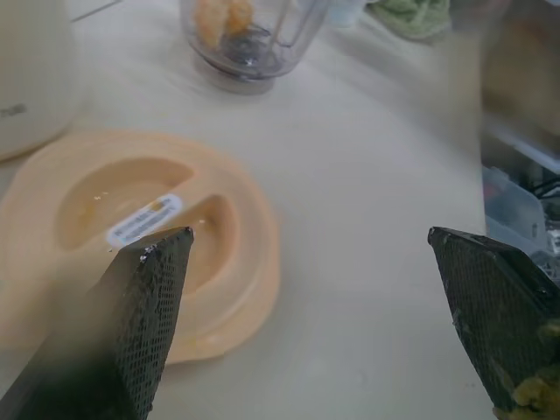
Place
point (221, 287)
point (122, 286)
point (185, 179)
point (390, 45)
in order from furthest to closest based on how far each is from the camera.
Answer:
point (390, 45)
point (185, 179)
point (221, 287)
point (122, 286)

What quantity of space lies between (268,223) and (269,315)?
0.049 meters

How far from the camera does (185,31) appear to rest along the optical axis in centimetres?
26.3

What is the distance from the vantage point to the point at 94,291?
6.4cm

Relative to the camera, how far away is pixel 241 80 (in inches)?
11.02

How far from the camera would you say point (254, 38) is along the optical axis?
0.817ft

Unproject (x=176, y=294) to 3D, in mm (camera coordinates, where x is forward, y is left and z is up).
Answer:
(88, 26, -22)

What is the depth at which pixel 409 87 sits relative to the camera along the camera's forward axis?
1.344 feet

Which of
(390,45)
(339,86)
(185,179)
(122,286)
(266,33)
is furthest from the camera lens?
(390,45)

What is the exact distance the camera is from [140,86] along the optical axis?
25.5cm

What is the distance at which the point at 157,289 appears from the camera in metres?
0.073

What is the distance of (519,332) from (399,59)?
1.517ft

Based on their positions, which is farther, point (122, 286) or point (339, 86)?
point (339, 86)

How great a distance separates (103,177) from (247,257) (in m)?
0.081

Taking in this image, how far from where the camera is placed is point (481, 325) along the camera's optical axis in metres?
0.074

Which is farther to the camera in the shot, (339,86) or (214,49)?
(339,86)

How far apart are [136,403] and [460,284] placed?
0.075 m

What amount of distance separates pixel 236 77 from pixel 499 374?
10.32 inches

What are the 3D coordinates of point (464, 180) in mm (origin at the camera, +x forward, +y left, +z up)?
(328, -177, 27)

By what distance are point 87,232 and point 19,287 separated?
3.6cm

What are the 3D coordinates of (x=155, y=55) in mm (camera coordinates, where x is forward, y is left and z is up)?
(284, 102, 127)

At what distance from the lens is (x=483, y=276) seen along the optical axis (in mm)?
74

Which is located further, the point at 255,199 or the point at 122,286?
the point at 255,199
